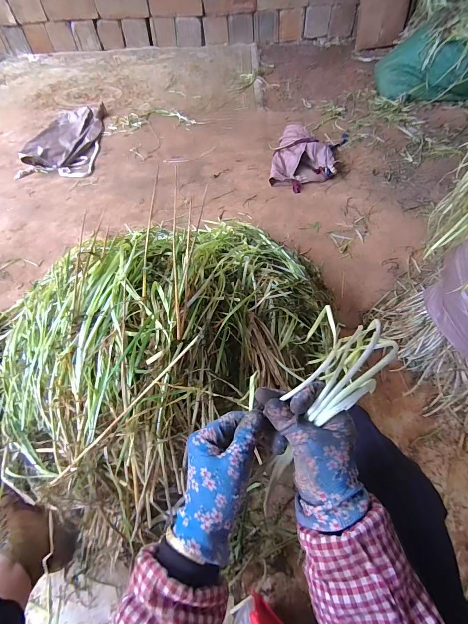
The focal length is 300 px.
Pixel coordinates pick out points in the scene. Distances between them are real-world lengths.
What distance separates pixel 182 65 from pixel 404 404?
8.717 feet

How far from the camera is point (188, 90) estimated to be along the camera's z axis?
1.99 meters

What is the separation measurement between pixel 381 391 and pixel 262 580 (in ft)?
1.65

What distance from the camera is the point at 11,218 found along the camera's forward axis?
48.82 inches

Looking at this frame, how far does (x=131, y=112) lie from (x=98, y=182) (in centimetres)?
77.8

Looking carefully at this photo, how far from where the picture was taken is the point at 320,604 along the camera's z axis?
26.1 cm

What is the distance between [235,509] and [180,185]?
4.453ft

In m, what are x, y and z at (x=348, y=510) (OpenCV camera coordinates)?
(0.100, 0.173, 0.258)

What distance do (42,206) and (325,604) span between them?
1508 millimetres

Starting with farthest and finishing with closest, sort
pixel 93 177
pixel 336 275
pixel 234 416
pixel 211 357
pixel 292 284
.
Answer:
pixel 93 177 → pixel 336 275 → pixel 292 284 → pixel 211 357 → pixel 234 416

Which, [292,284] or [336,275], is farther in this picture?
[336,275]

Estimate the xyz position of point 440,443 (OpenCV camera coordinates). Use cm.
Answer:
(49.9, 31.7, 71.7)

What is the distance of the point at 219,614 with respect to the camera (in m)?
0.26

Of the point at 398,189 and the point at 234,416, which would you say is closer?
the point at 234,416

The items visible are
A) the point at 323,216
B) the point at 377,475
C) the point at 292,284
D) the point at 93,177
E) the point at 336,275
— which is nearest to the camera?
the point at 377,475

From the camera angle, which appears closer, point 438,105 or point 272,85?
point 438,105

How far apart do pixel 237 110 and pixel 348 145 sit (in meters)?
0.75

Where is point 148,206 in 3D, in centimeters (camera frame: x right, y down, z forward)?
(-35.7, -44.3, 124.4)

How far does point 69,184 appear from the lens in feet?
4.38

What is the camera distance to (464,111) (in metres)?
1.56

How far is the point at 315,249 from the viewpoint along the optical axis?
1049mm

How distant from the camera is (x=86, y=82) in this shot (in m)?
2.12

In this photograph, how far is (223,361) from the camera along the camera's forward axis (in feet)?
1.85
